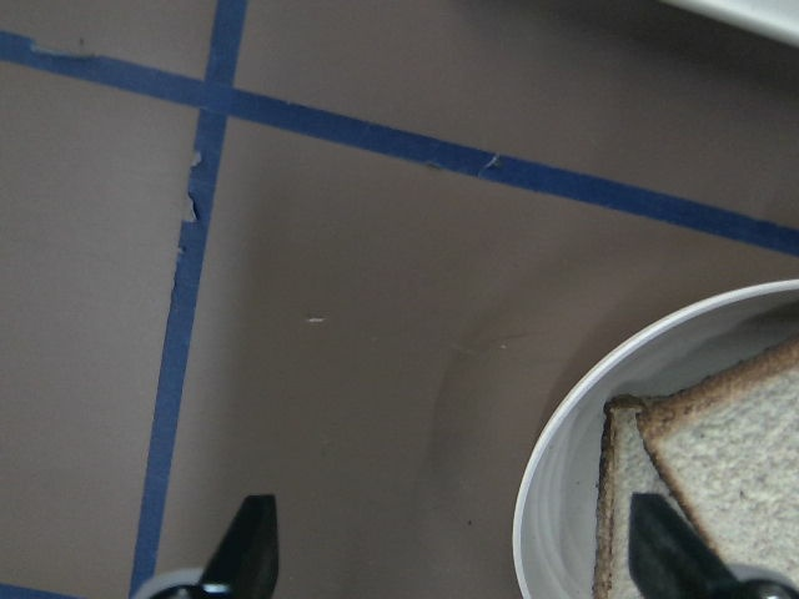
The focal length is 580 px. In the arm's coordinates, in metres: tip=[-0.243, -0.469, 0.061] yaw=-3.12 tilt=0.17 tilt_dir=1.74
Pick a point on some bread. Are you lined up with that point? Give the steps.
Bread: pixel (722, 437)
Spot straight below the gripper: (429, 389)
Error right in the image ≈ 0.104 m
Error up in the image ≈ -0.007 m
Image right, in the arm's axes = (cos(yaw), sin(yaw)) = (cos(-3.12), sin(-3.12)) = (-1.000, -0.022)
Image up, in the arm's axes = (-sin(yaw), cos(yaw)) = (0.022, -1.000)
Move = error right * image right + error up * image up = 0.104 * (-1.000, -0.022) + (-0.007) * (0.022, -1.000) = (-0.104, 0.005) m
Target = tip + move = (-0.243, -0.469) + (-0.104, 0.005) = (-0.347, -0.464) m
Length of the move = sqrt((-0.104)^2 + 0.005^2) = 0.104 m
Lined up (within 0.02 m)? 0.104 >= 0.02, so no
